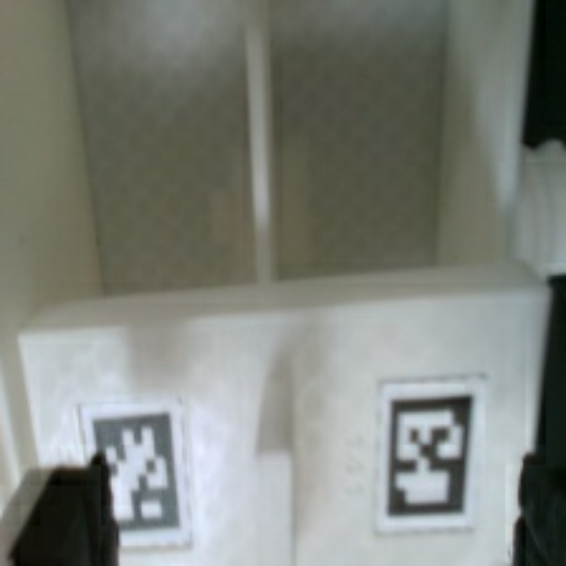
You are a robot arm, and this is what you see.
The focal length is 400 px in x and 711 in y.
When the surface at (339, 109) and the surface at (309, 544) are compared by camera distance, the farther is the surface at (339, 109).
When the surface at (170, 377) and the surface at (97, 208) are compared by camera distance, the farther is the surface at (97, 208).
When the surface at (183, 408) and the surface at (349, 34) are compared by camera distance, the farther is the surface at (349, 34).
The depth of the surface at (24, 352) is 0.10 m.
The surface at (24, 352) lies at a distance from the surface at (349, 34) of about 0.11 m.
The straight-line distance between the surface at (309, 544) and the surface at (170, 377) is 0.04 m.
